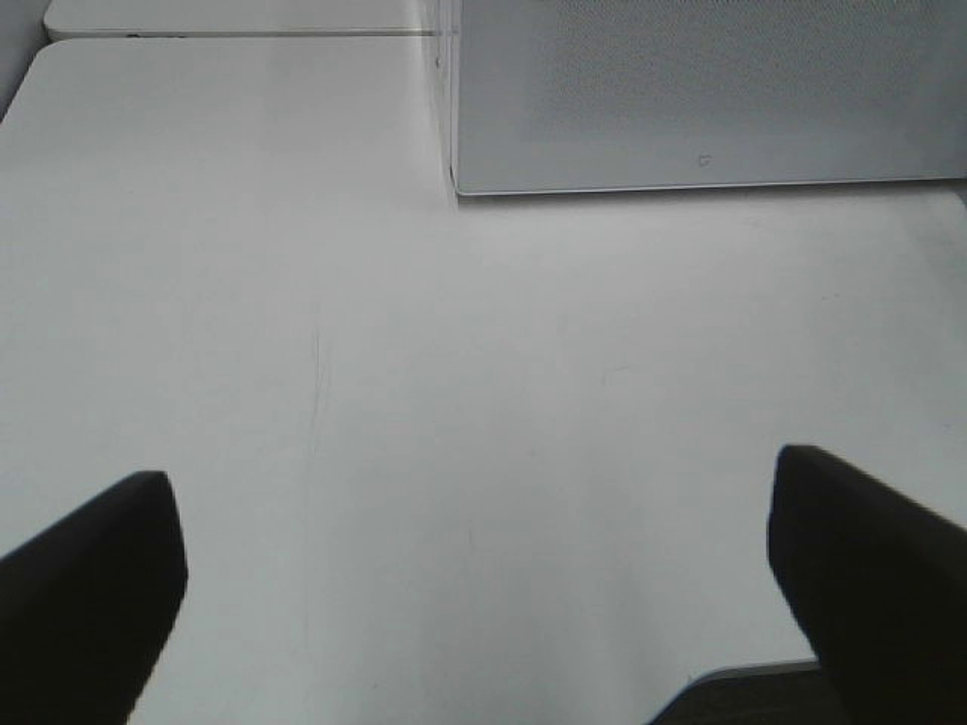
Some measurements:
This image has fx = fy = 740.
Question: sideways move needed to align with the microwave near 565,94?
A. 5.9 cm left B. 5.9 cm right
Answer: B. 5.9 cm right

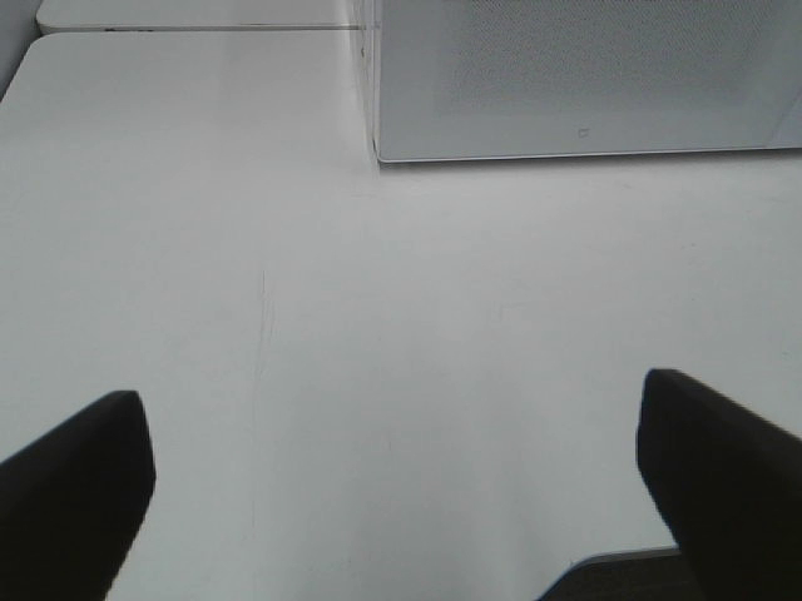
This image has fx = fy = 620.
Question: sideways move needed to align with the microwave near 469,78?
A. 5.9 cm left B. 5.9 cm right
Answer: B. 5.9 cm right

